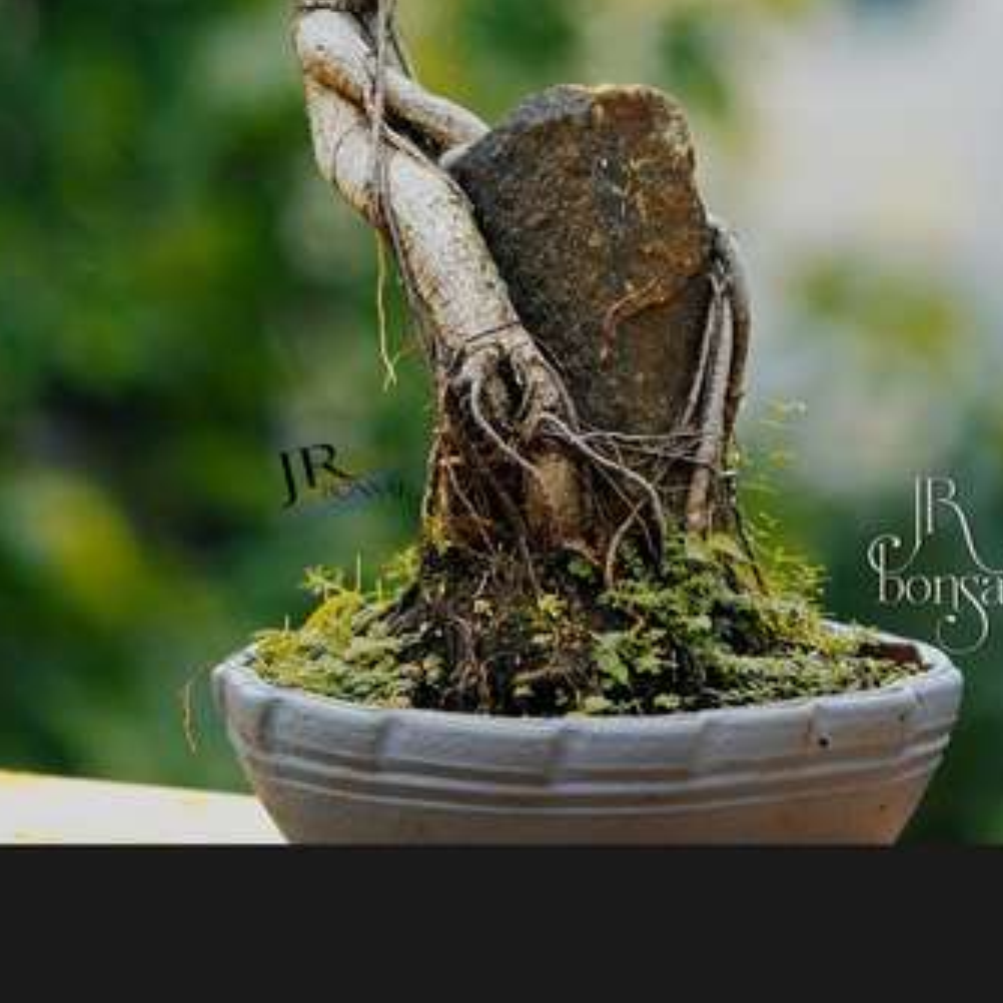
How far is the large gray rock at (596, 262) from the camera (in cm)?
310.2
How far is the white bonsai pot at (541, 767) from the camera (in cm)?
299.2
